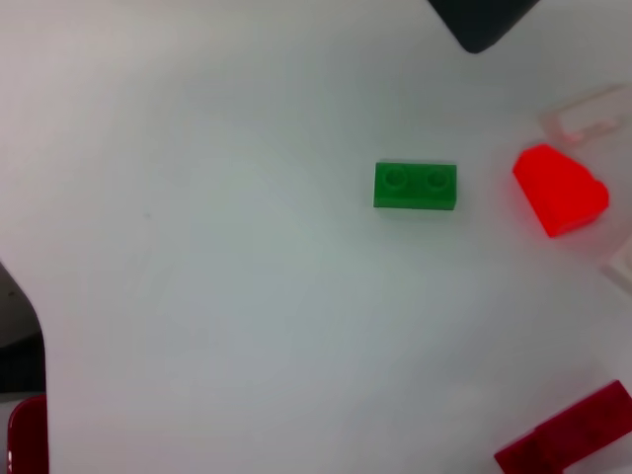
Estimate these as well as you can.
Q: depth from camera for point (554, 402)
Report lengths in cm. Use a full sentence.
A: In this image, the depth of point (554, 402) is roughly 20.8 cm.
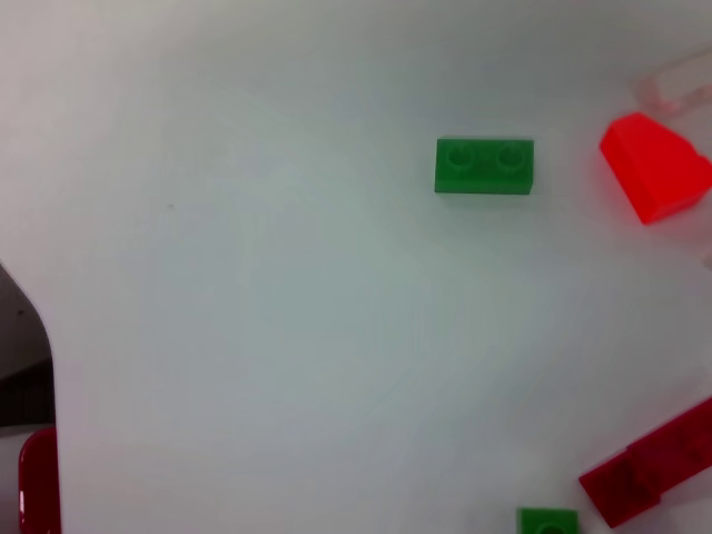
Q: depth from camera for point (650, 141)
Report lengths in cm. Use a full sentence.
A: In this image, the depth of point (650, 141) is roughly 21.1 cm.
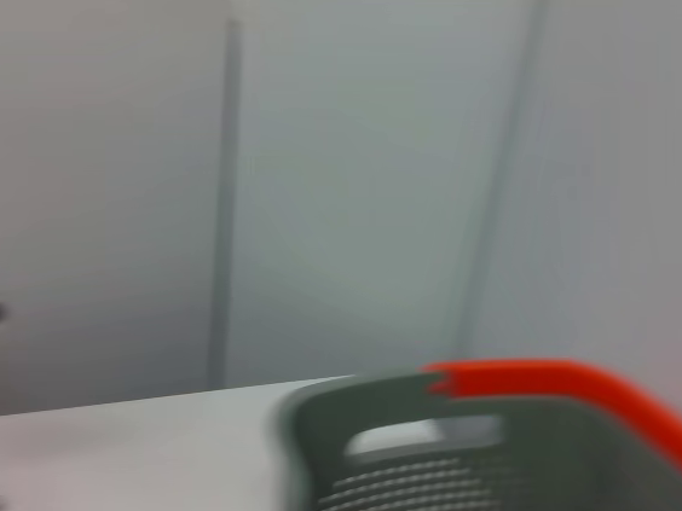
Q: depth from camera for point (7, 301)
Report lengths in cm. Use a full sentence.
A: In this image, the depth of point (7, 301) is roughly 73.4 cm.
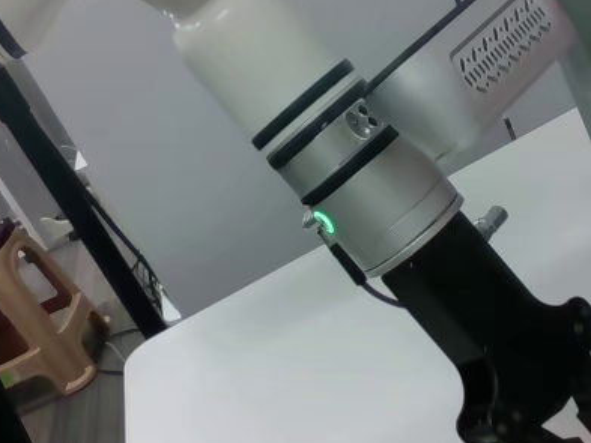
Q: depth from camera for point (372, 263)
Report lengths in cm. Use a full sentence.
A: In this image, the depth of point (372, 263) is roughly 40.8 cm.
